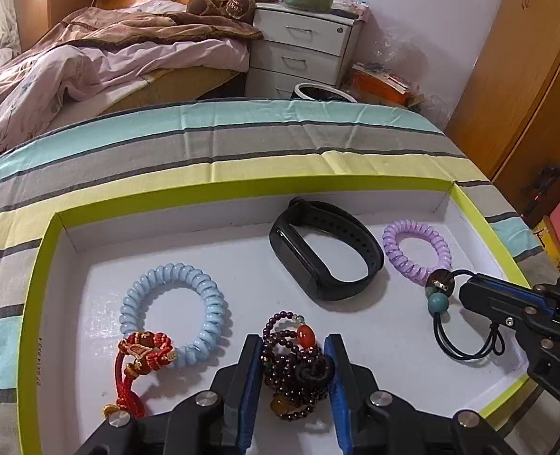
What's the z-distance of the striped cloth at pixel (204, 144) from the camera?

about 9.3 inches

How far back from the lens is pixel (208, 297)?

about 5.3 inches

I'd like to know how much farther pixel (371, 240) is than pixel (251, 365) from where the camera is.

about 3.0 inches

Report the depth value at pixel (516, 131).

about 24.7 inches

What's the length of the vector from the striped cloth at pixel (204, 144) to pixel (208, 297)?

about 5.9 inches

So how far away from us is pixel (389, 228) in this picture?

about 7.3 inches

